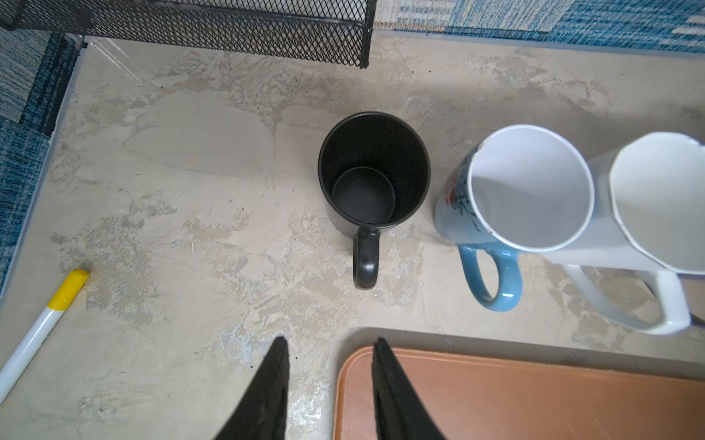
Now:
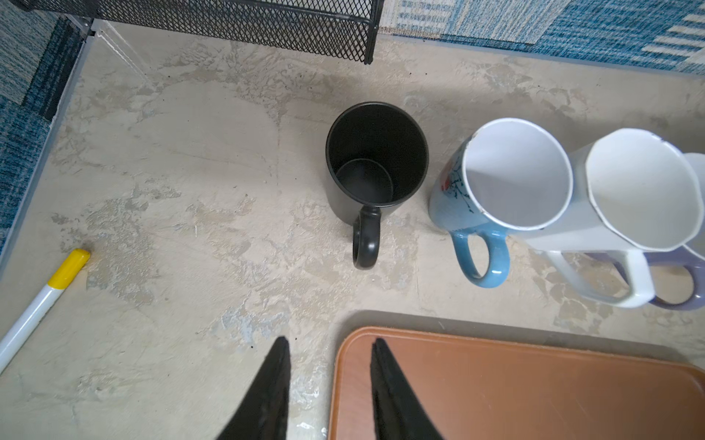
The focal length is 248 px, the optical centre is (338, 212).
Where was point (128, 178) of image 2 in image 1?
[124, 194]
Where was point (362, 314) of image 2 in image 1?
[365, 332]
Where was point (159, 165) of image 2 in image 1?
[154, 180]
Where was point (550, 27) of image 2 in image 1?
[567, 13]
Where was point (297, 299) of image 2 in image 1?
[297, 316]
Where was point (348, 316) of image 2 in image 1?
[349, 333]
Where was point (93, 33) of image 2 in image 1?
[85, 45]
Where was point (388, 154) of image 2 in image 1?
[388, 163]
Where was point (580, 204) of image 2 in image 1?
[603, 220]
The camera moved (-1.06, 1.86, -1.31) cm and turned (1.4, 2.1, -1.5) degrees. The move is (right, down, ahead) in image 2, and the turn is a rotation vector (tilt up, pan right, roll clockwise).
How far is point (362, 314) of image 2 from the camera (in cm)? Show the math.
Same point in image 1: (365, 332)
Lens distortion: small, but non-square pixels can throw off triangulation
Depth: about 25.5 cm
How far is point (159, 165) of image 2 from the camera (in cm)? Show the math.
Same point in image 1: (154, 180)
Lens distortion: small
Corrected for the turn = (154, 180) rotated by (-1.4, -2.1, 1.5) degrees = (141, 180)
Shift in x = 141 - 159 = -18 px
Pixels from centre = 141 - 338 = -197 px
Depth = (focal length * move right - pixels from centre * move ahead) / shift = (248 * (-1.06) - (-197) * (-1.31)) / (-18) = (-262.88 - 258.07) / (-18) = -520.95 / (-18) = 28.9 cm
